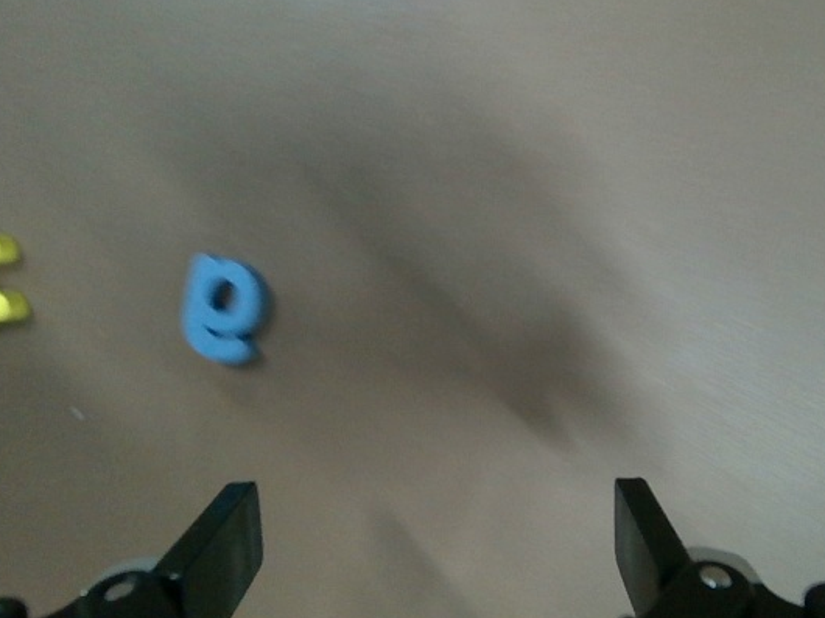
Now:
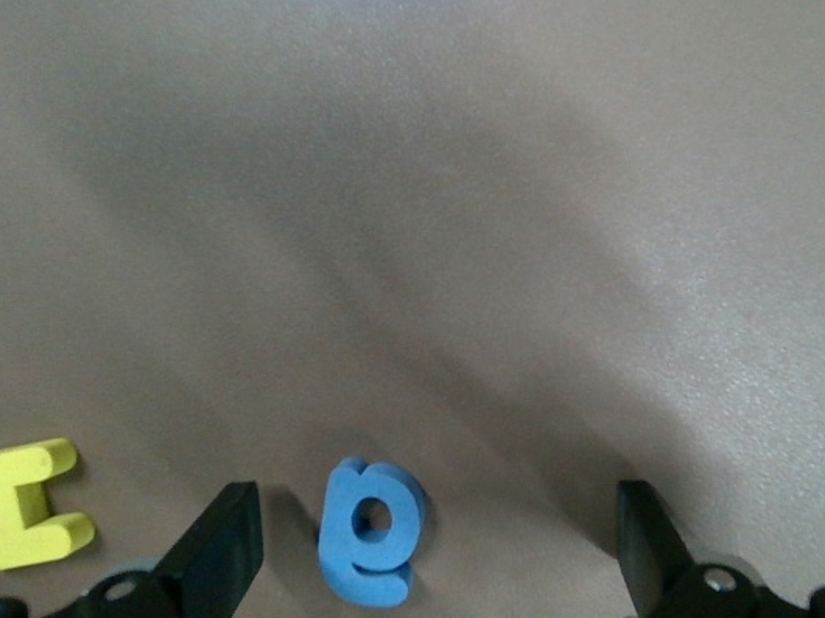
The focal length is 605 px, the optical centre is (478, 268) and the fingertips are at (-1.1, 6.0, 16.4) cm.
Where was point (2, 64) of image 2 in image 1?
out of view
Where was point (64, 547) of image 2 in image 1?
[2, 311]
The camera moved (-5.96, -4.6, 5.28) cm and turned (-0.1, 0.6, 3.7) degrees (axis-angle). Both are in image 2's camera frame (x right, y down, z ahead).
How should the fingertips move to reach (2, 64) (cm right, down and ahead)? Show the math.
In image 1: out of view, so can't triangulate
Depth by eye ≈ 15.5 cm
Right of the camera ≈ -12.4 cm
Down from the camera ≈ -5.3 cm
Offset = (right, down, depth) − fingertips = (-12.4, -5.3, 15.5) − (-1.1, 6.0, 16.4) = (-11.3, -11.3, -0.9) cm
Is that point where the fingertips would close? no
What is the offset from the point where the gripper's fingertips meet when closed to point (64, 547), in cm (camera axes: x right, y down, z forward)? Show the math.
In image 1: (2, 311)
Lens distortion: small
With the camera's turn undone = (2, 311) rotated by (0.1, -0.6, -3.7) degrees = (-4, 341)
Disparity in y = 341 − 547 = -206 px
Pixels from centre = 341 − 268 = 73 px
Depth = (focal length × move down − pixels from centre × move ahead) ÷ disparity = (605 × (-4.6) − 73 × 5.28) ÷ (-206) = (-2783 − 385.44) ÷ (-206) = -3168.44 ÷ (-206) = 15.4 cm
Right of the camera = (x − centre x) × depth ÷ focal length = (64 − 478) × 15.4 ÷ 605 = -10.5 cm
Down from the camera = (y − centre y) × depth ÷ focal length = (547 − 268) × 15.4 ÷ 605 = 7.1 cm
Offset = (right, down, depth) − fingertips = (-10.5, 7.1, 15.4) − (-1.1, 6.0, 16.4) = (-9.4, 1.1, -1.0) cm
Is that point where the fingertips would close? no
